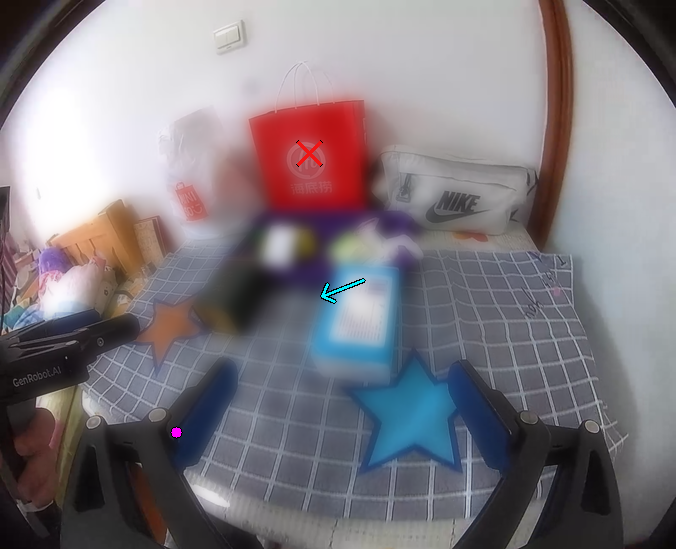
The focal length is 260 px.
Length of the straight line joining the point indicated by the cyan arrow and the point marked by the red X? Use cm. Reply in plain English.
They're about 30 cm apart.
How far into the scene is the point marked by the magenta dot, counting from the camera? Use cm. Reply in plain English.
6 cm.
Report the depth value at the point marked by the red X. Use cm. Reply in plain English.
Estimated at 49 cm.
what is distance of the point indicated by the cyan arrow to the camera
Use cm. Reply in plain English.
That's 43 cm.
